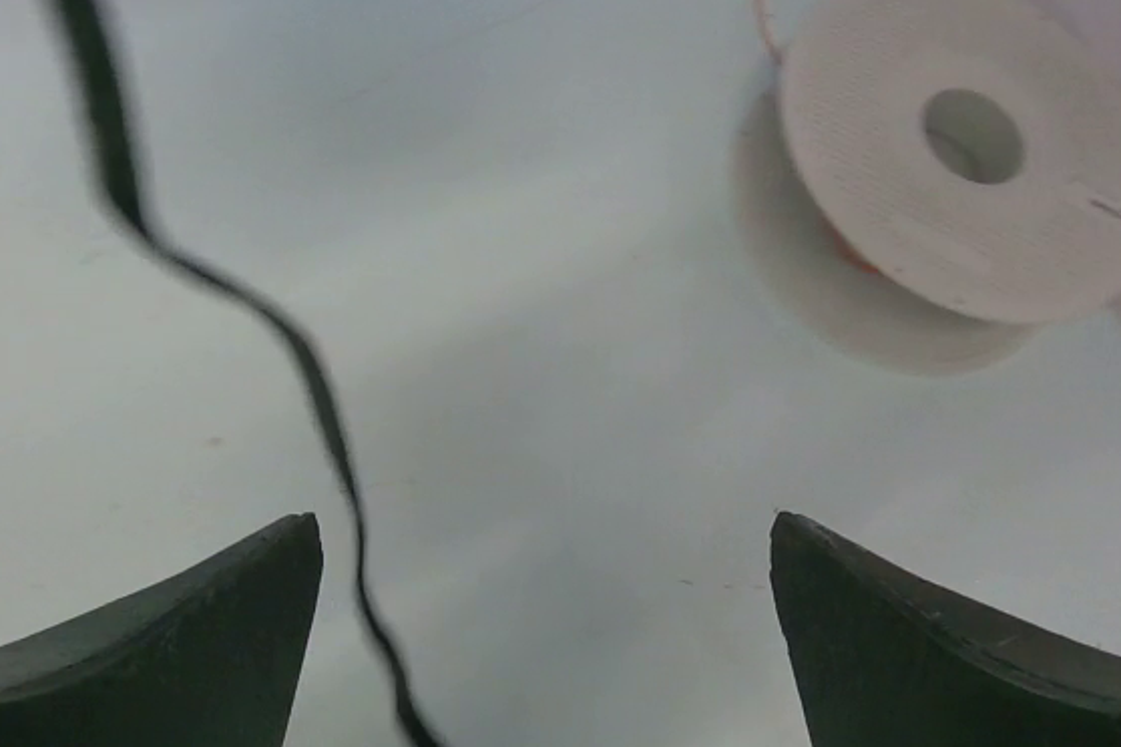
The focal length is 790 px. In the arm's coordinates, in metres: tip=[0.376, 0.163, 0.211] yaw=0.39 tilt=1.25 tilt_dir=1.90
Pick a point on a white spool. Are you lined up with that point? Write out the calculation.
White spool: pixel (963, 137)
Going straight down, the gripper lands at: (456, 640)
Gap right in the image ~ 0.242 m
Gap up in the image ~ 0.249 m
Image right, in the arm's axes = (cos(yaw), sin(yaw)) = (cos(0.39), sin(0.39)) = (0.925, 0.380)
Image up, in the arm's axes = (-sin(yaw), cos(yaw)) = (-0.380, 0.925)
Move = gap right * image right + gap up * image up = 0.242 * (0.925, 0.380) + 0.249 * (-0.380, 0.925) = (0.129, 0.322) m
New position = tip + move = (0.376, 0.163) + (0.129, 0.322) = (0.505, 0.485) m
Distance to move = sqrt(0.129**2 + 0.322**2) = 0.347 m
Lined up (within 0.02 m)? 0.347 >= 0.02, so no
